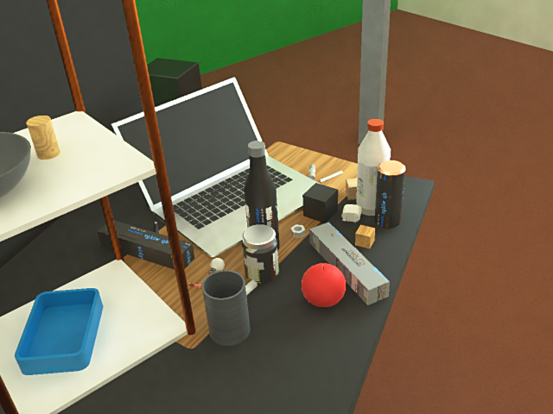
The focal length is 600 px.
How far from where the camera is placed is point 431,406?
5.858ft

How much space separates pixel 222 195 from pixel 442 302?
1.146 m

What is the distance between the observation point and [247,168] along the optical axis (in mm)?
1408

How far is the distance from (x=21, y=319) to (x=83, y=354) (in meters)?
0.185

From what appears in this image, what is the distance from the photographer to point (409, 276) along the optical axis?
2.257 metres

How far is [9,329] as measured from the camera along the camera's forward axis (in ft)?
3.348

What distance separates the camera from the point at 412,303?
214.1 cm

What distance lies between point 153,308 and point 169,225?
0.240 metres

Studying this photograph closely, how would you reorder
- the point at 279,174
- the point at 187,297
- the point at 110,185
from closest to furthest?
the point at 110,185 → the point at 187,297 → the point at 279,174

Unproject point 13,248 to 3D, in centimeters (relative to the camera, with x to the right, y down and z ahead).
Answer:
(-54.8, 8.7, 123.9)

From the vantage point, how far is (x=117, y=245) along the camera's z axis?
44.86 inches

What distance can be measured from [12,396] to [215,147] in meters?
0.690

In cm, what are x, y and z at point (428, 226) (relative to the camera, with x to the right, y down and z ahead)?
(63.4, 8.1, 250.3)

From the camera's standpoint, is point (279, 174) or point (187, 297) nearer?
point (187, 297)

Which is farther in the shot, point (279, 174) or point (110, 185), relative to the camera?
point (279, 174)

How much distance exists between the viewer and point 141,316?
40.56 inches

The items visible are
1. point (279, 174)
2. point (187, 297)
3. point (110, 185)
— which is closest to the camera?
point (110, 185)

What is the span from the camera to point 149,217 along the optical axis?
1285mm

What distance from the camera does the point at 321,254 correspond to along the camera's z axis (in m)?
1.148

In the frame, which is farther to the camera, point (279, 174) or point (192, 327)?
point (279, 174)

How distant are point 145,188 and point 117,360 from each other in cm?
43.6

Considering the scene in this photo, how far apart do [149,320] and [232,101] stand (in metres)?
0.605

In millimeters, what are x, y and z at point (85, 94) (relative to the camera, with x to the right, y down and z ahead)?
(-435, -257, 1360)
